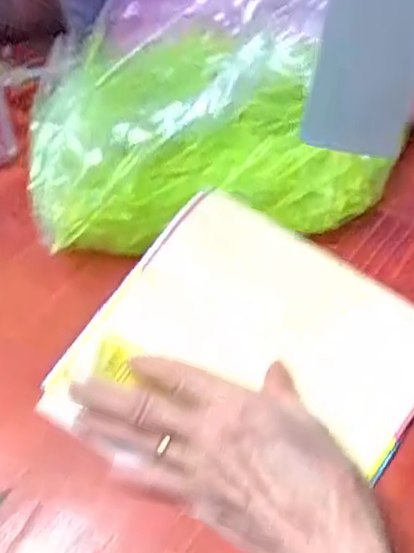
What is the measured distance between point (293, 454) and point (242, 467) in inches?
0.95

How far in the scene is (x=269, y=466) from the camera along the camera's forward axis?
0.286m

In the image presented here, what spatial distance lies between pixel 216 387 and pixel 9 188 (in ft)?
0.791

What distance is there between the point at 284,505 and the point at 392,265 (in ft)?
0.641

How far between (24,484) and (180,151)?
22.4 cm

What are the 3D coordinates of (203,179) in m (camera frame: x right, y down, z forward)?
(-0.001, -0.061, 0.439)

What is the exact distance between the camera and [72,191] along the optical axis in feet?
1.411

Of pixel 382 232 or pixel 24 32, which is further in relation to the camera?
pixel 24 32

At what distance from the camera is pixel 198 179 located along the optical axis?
1.438 feet

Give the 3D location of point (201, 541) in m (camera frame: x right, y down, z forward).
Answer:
(-0.003, 0.128, 0.308)

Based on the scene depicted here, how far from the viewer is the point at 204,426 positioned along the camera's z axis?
30.9cm

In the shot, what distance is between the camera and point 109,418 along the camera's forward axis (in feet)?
1.118

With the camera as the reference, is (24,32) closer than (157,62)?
No

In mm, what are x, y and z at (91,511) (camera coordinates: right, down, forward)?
(-58, 118, 325)

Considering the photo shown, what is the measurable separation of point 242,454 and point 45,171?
0.228m

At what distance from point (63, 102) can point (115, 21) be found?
9.3 cm

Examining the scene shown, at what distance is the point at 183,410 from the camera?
316 mm

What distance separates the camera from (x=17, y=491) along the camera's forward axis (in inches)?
13.32

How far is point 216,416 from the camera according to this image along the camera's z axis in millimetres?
309

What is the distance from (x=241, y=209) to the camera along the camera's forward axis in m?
0.390
